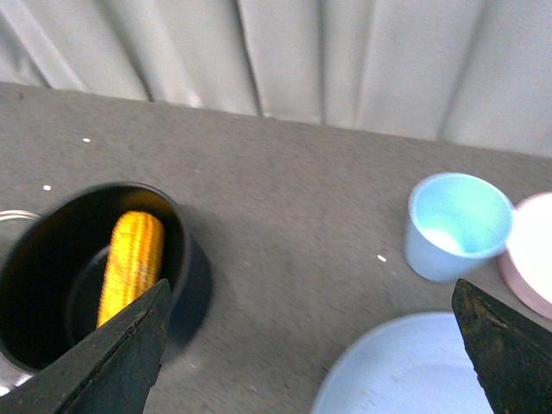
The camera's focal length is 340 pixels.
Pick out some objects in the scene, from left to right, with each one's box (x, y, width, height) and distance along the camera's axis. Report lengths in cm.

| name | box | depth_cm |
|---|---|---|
| black pot | [0, 183, 191, 190] | 33.7 |
| gray curtain | [0, 0, 552, 157] | 34.3 |
| yellow corn cob | [97, 211, 67, 116] | 32.9 |
| light blue cup | [405, 172, 109, 110] | 31.3 |

